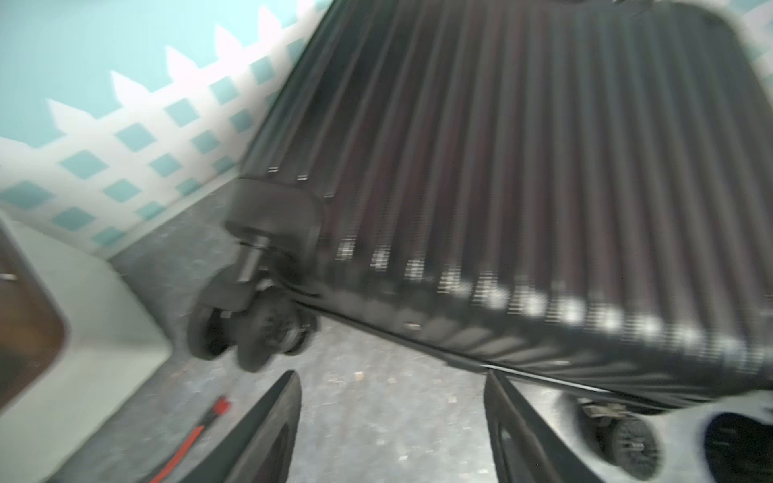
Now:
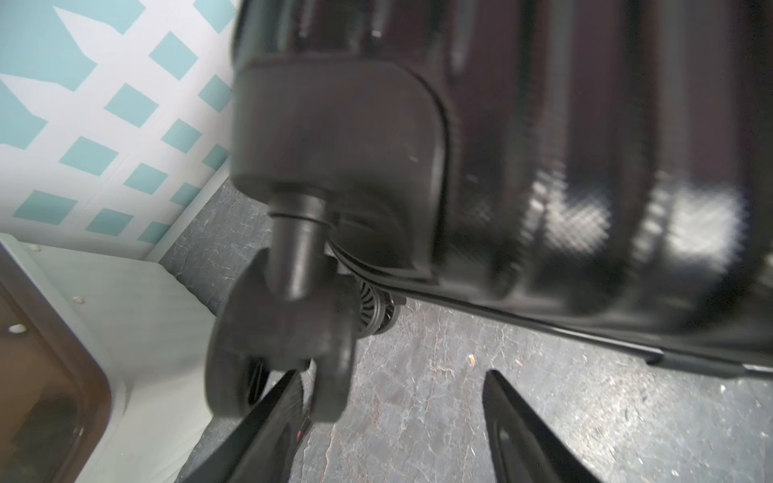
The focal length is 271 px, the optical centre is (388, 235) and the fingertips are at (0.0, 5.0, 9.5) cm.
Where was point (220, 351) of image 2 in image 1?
[200, 303]
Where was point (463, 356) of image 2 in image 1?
[353, 371]
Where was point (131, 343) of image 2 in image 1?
[84, 312]
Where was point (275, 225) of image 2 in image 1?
[241, 249]
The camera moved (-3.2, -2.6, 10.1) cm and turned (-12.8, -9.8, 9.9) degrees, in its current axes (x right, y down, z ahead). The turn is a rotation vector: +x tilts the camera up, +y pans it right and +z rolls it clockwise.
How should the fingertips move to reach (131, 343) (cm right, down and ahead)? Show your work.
Match in image 1: (84, 312)
Lens distortion: small
With the camera's turn undone = (84, 312) rotated by (12.8, 9.8, -9.9) degrees = (192, 281)
Disparity in y = 281 - 343 = -62 px
Pixels from centre = 281 - 235 = 46 px
Depth = (focal length × move down - pixels from centre × move ahead) / disparity = (271 × (-2.6) - 46 × 10.1) / (-62) = (-704.6 - 464.6) / (-62) = -1169.2 / (-62) = 18.9 cm
Right of the camera ≈ -18.0 cm
Down from the camera ≈ 7.1 cm
Offset = (right, down, depth) - fingertips = (-18.0, 7.1, 18.9) - (0.0, 5.0, 9.5) = (-18.0, 2.1, 9.4) cm
Would closing now pinch that exact spot? no
